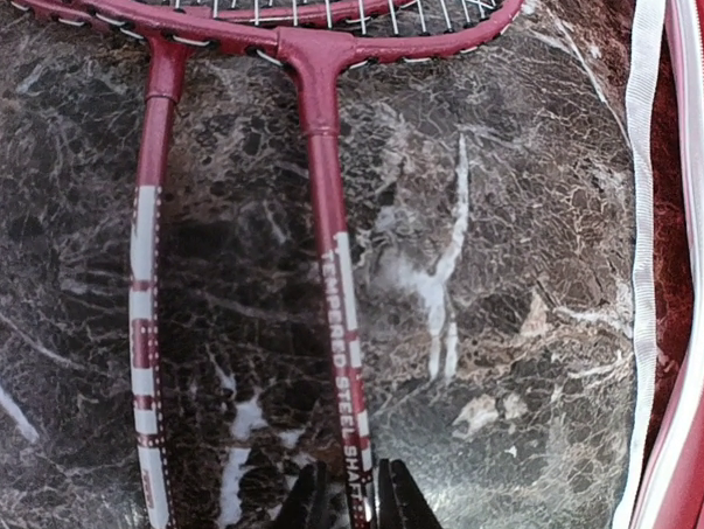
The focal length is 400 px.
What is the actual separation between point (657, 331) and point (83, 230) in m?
0.22

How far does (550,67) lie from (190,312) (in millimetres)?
148

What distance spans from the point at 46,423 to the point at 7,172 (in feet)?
0.21

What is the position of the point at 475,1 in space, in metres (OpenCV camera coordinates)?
(0.044, -0.092, 0.116)

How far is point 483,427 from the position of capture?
0.367ft

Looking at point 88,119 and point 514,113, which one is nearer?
point 88,119

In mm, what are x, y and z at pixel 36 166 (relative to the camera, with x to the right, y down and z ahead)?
(-78, -24, 75)

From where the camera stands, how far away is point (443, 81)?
111mm

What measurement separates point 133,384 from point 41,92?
78 mm

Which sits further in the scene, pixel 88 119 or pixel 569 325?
pixel 569 325

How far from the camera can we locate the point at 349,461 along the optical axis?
0.267 ft

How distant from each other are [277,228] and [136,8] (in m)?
0.06

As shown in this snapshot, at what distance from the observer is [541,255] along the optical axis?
4.75 inches

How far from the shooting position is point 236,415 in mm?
90

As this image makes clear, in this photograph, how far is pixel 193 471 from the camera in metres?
0.09

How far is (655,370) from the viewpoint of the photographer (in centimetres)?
14.5

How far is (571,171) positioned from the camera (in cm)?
12.8

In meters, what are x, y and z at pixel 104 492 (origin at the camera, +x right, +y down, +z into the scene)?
(-0.063, 0.058, 0.077)

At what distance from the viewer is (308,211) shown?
0.319ft

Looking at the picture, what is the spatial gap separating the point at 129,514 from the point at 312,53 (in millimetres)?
122
